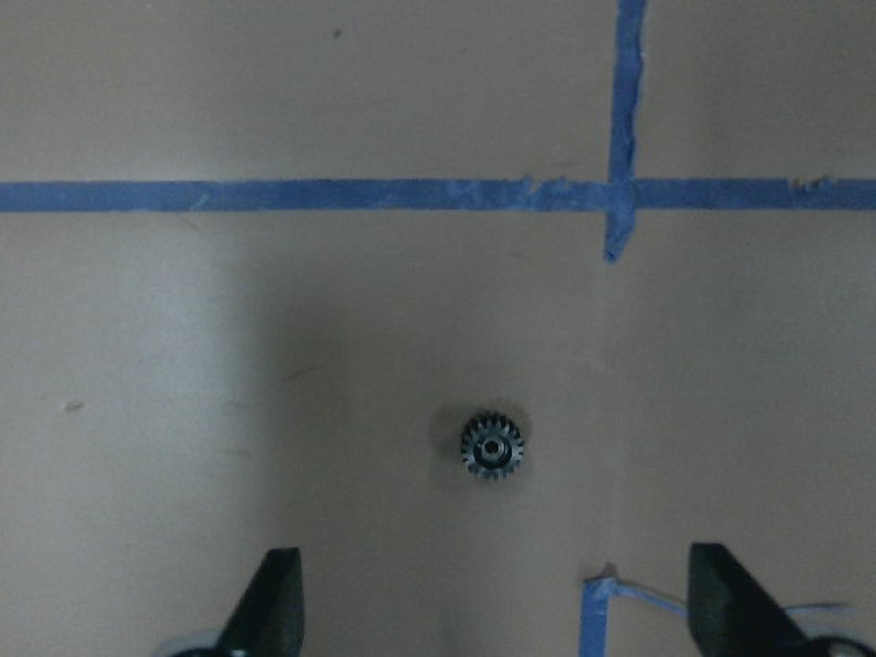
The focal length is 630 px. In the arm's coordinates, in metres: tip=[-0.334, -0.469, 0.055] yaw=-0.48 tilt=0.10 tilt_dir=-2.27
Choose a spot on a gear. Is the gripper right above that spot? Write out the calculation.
Gear: at (490, 448)
Going straight down, the gripper lands at: (480, 459)
Error right in the image ≈ 0.004 m
Error up in the image ≈ 0.003 m
Image right, in the arm's axes = (cos(yaw), sin(yaw)) = (cos(-0.48), sin(-0.48)) = (0.887, -0.462)
Image up, in the arm's axes = (-sin(yaw), cos(yaw)) = (0.462, 0.887)
Move = error right * image right + error up * image up = 0.004 * (0.887, -0.462) + 0.003 * (0.462, 0.887) = (0.005, 0.001) m
Target = tip + move = (-0.334, -0.469) + (0.005, 0.001) = (-0.329, -0.468) m
Distance to move = sqrt(0.005^2 + 0.001^2) = 0.005 m
Lined up (within 0.02 m)? 0.005 < 0.02, so yes
